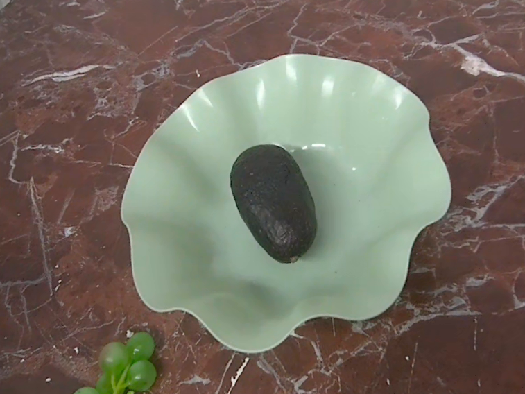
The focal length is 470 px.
Of the dark avocado located at (271, 193) and the bowl, which has the smaller depth?
=> dark avocado
Give me the width of the dark avocado located at (271, 193), please. (Unit: inches) Just the number.
=> 2.0
Before I go further, how long is the dark avocado located at (271, 193)? (Unit: inches) Just the number.
=> 3.3
